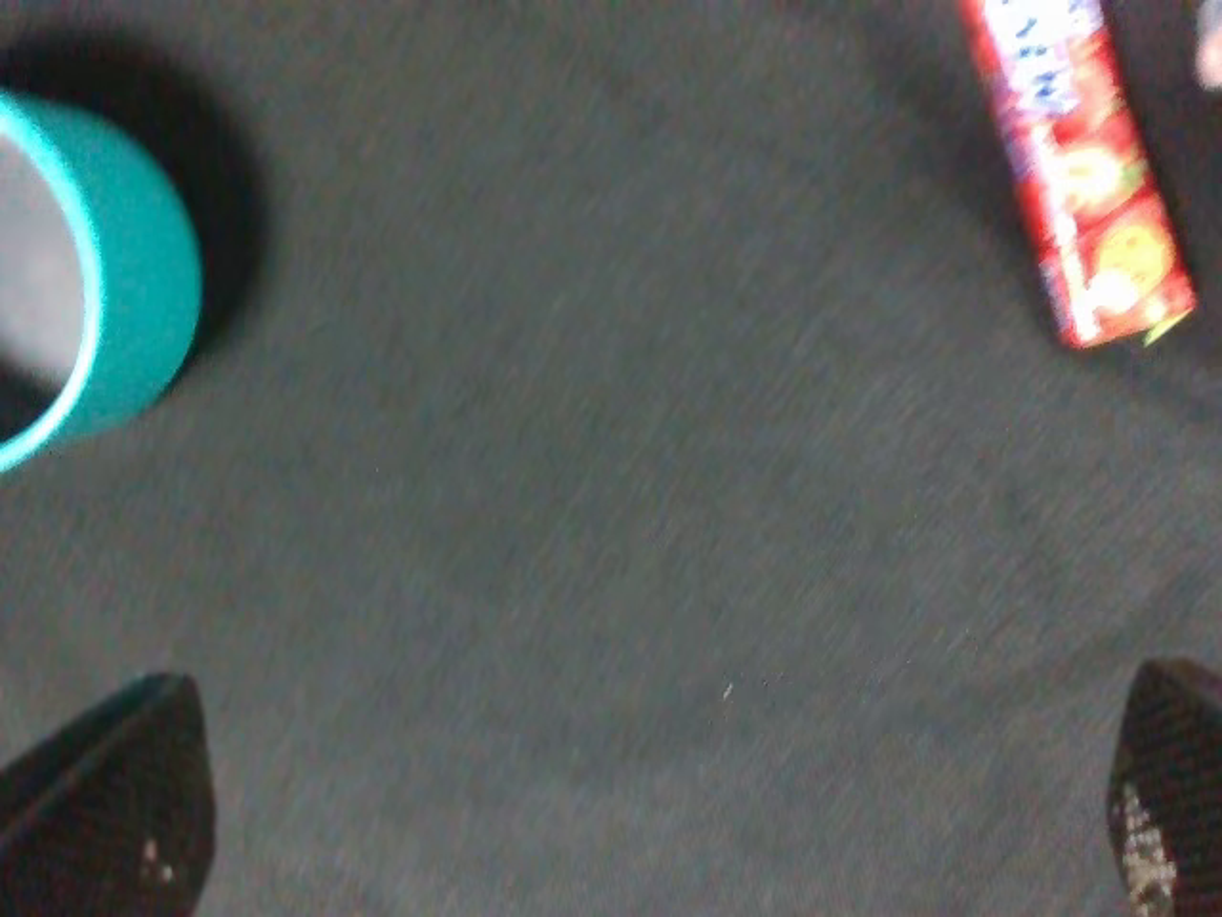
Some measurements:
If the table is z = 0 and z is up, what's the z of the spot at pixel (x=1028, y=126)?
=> 1.8 cm
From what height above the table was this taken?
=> 35.1 cm
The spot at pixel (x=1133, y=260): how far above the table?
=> 1.7 cm
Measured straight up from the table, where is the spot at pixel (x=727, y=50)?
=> 0.0 cm
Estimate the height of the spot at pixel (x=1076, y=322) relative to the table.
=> 1.6 cm
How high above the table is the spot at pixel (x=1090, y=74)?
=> 1.8 cm
